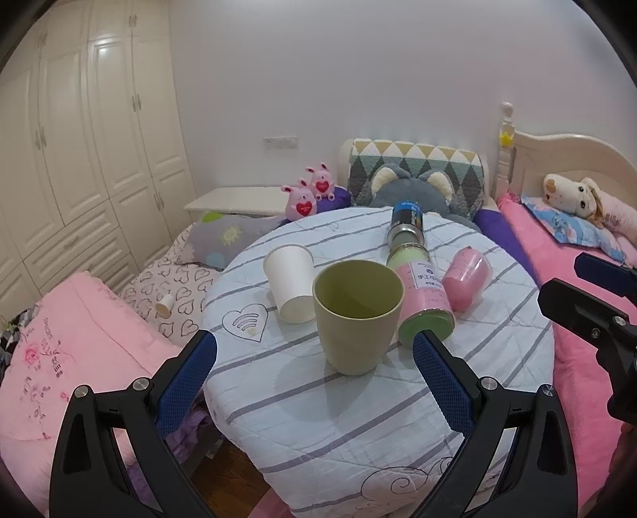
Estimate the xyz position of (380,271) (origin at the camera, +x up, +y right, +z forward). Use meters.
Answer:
(-0.009, 0.064, 0.229)

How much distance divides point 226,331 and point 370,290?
19.0 cm

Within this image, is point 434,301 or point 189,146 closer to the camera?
point 434,301

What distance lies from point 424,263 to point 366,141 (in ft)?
3.496

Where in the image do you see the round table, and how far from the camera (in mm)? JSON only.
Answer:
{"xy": [358, 430], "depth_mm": 184}

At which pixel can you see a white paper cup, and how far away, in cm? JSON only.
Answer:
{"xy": [290, 288], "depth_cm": 28.8}

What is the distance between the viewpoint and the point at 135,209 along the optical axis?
1.432 meters

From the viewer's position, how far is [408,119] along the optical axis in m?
1.043

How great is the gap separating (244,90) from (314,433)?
5.665ft

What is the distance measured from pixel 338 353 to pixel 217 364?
0.487 ft

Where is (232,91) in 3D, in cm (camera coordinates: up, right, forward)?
(114.6, -54.3, 129.2)

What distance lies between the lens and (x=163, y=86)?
1.294 meters

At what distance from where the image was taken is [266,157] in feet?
4.955

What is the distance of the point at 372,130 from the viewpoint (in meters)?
1.161

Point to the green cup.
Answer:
(357,317)

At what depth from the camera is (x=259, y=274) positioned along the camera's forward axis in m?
0.398

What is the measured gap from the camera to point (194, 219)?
5.118 feet

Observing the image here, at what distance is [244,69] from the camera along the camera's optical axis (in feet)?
3.852

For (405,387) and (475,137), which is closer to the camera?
(405,387)

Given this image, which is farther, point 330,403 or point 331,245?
point 331,245
